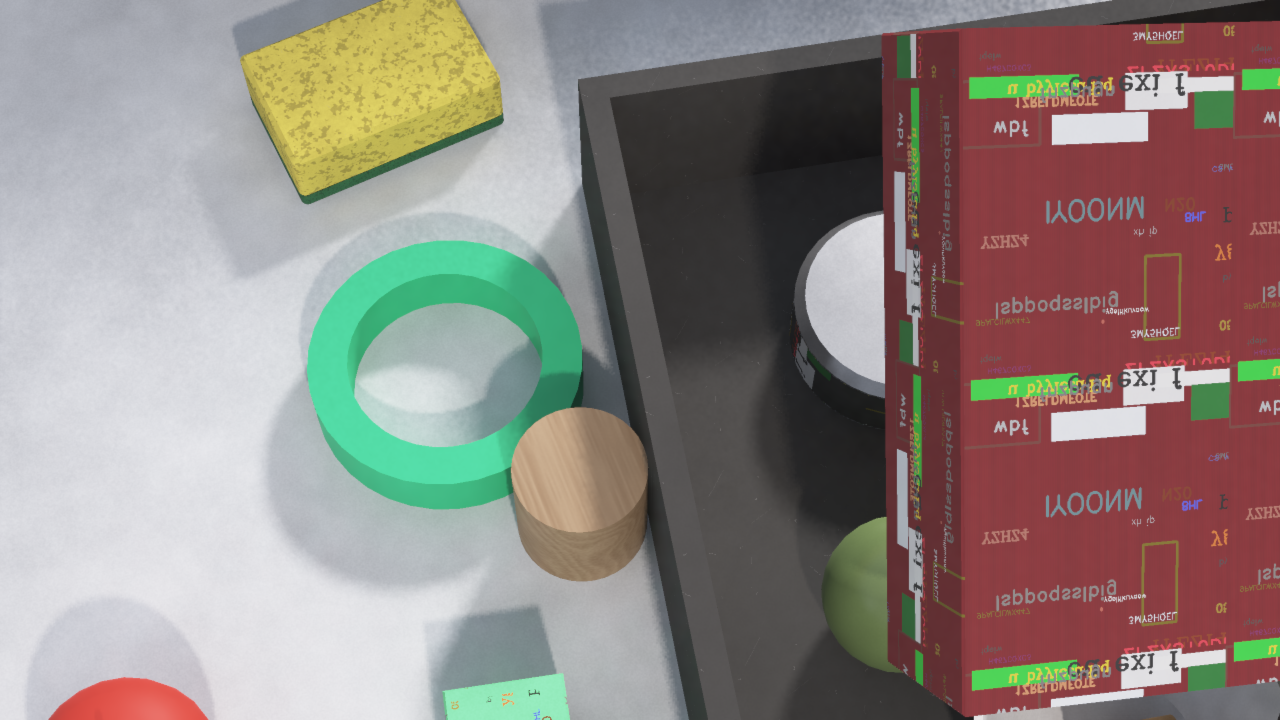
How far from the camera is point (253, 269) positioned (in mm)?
846

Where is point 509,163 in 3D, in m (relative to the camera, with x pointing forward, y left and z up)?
(0.871, 0.055, 0.083)

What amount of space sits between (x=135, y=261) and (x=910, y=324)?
36.7 cm

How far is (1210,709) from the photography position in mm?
748

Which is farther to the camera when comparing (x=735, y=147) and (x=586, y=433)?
(x=735, y=147)

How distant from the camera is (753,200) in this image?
2.818ft

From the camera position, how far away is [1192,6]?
817 millimetres

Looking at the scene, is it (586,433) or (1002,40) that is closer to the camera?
(1002,40)

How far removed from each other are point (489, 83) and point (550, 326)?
11.3 cm

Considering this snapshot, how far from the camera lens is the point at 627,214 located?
771 millimetres

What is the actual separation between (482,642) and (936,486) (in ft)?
0.746

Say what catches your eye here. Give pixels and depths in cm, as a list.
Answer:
- sponge (372, 92): 84.7 cm

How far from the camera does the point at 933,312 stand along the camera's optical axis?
60.7 centimetres

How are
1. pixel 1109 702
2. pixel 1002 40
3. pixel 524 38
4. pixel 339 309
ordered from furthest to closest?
1. pixel 524 38
2. pixel 339 309
3. pixel 1109 702
4. pixel 1002 40

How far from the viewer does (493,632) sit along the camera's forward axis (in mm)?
774

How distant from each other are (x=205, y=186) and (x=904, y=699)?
14.13 inches

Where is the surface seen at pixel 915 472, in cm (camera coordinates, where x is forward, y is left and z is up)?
(62.9, -8.4, -3.4)

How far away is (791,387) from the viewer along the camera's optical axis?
2.687 ft
